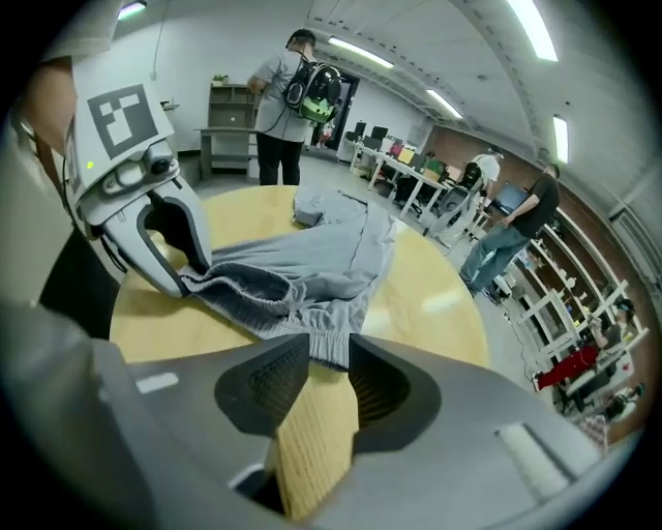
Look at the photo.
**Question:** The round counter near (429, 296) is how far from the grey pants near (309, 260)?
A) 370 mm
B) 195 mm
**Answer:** B

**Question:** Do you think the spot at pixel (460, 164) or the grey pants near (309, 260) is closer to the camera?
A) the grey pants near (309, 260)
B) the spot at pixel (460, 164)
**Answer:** A

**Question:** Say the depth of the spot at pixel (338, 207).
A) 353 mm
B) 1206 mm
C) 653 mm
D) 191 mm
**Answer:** A

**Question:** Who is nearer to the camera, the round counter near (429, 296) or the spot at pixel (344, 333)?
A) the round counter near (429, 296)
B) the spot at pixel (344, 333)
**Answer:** B

